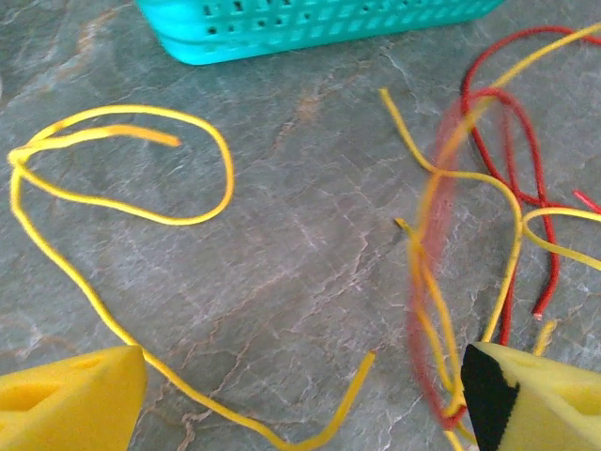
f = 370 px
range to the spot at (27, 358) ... 137 millimeters
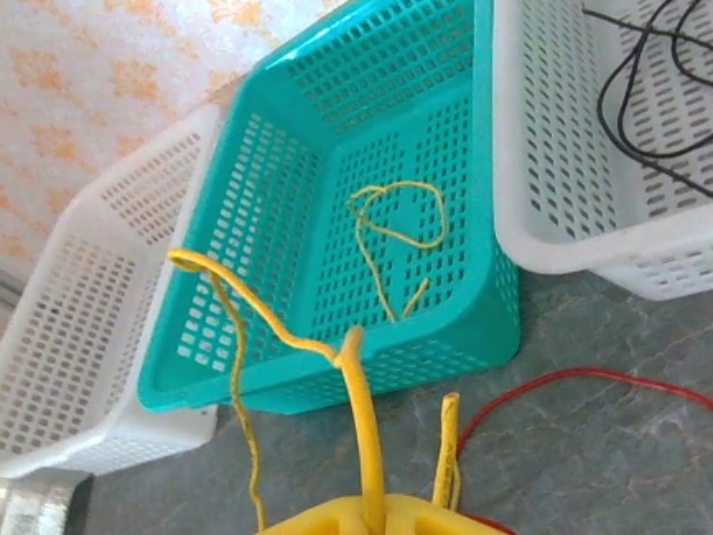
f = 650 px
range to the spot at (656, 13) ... 432 millimeters
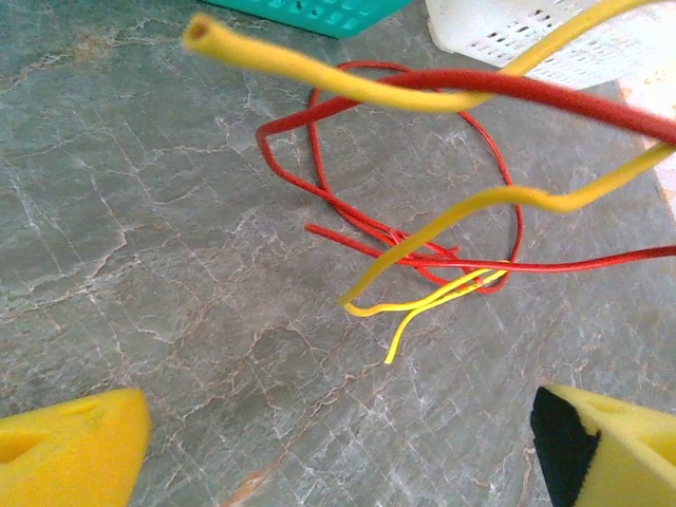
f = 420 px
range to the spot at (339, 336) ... 178 millimeters
